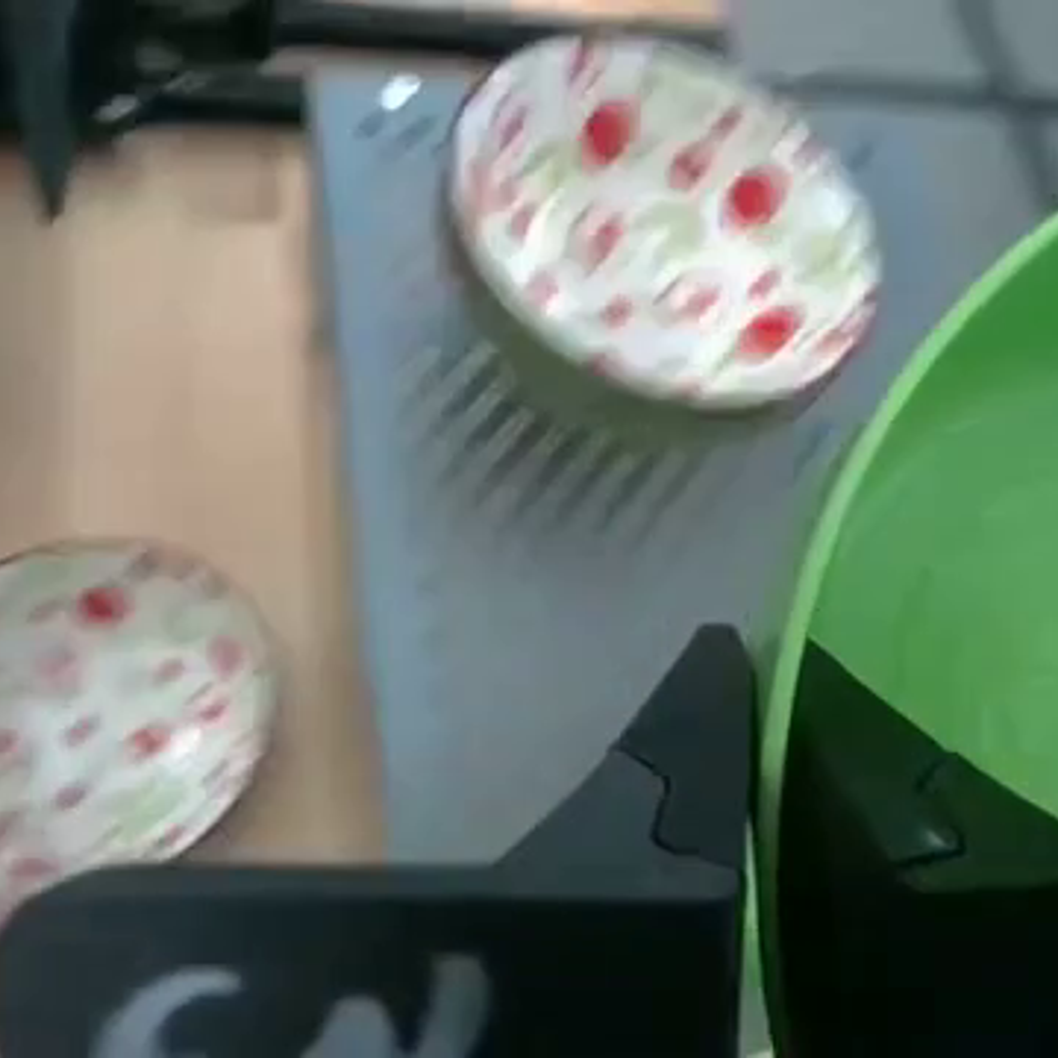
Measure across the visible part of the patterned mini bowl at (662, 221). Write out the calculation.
Actual size ≈ 13.1 cm
Edges: (466, 107), (857, 341)
Size in pixels = √((857 − 466)² + (341 − 107)²) = 456 px
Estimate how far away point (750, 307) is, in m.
0.290
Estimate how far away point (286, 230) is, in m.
0.467
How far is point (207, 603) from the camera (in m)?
0.348
